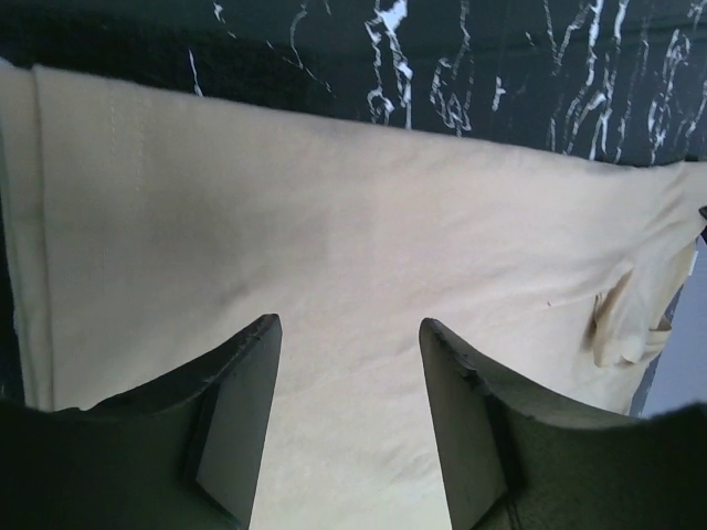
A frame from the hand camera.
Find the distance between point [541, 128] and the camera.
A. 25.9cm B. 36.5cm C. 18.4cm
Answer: A.
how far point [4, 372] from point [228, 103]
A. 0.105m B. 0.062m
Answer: A.
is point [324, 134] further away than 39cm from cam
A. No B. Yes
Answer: A.
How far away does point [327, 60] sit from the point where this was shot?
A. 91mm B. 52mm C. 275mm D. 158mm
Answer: D.
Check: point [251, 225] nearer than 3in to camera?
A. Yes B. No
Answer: B.
